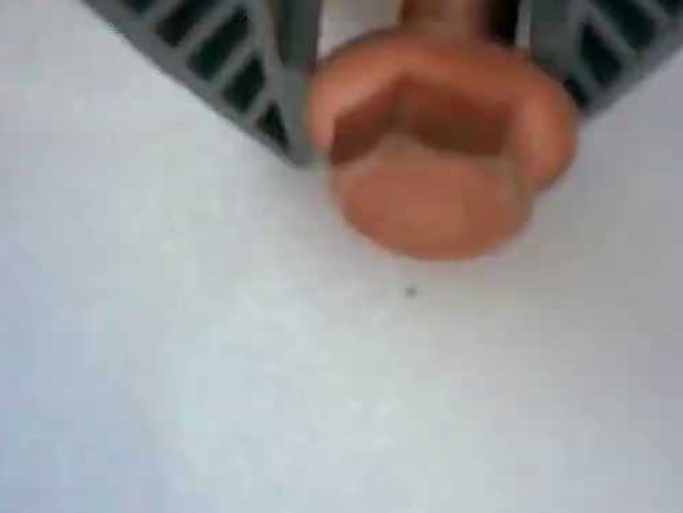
> Give me the depth of the spot at pixel (260, 255).
The distance from the camera to the spot at pixel (260, 255) is 126 millimetres.
> Give me the depth of the spot at pixel (396, 328).
The distance from the camera to the spot at pixel (396, 328) is 135 millimetres.
> Give me the depth of the spot at pixel (155, 96).
The distance from the camera to the spot at pixel (155, 96) is 114 millimetres.
> Give me the depth of the spot at pixel (105, 130).
The distance from the camera to the spot at pixel (105, 130) is 115 millimetres.
> Give me the depth of the spot at pixel (105, 314).
The distance from the camera to the spot at pixel (105, 314) is 131 millimetres.
> Give me the depth of the spot at pixel (524, 415).
The distance from the camera to the spot at pixel (524, 415) is 149 millimetres.
